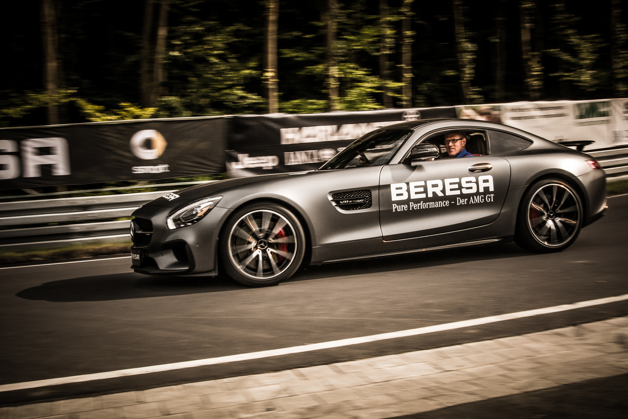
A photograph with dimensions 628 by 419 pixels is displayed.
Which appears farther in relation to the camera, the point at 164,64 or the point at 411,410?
the point at 164,64

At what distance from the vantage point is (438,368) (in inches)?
145

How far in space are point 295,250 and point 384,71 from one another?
473 inches

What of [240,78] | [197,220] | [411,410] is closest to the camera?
[411,410]

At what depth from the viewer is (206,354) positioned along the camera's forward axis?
4.08 metres

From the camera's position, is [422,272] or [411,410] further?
[422,272]

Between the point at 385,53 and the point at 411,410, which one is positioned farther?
the point at 385,53

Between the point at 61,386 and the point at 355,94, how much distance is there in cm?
1312

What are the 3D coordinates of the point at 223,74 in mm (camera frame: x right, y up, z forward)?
(-2211, 3291, 15469)

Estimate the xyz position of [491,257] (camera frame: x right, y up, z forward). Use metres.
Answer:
(1.91, -0.51, 6.82)

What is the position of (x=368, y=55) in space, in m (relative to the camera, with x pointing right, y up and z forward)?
(1.55, 4.39, 18.05)

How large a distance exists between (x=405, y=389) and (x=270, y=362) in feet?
2.95

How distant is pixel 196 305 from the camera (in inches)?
211

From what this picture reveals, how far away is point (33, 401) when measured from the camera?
11.2 feet

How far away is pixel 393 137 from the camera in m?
6.53

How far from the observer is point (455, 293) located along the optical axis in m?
5.39

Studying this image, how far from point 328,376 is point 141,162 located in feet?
21.9

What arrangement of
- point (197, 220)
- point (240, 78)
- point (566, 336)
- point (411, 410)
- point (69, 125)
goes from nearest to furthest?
point (411, 410)
point (566, 336)
point (197, 220)
point (69, 125)
point (240, 78)

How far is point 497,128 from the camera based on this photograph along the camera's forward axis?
6793 mm

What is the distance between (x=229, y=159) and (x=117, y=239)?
2257mm

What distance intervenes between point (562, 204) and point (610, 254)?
71cm

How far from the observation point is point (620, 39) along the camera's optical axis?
18.2 meters

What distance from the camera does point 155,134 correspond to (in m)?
9.59
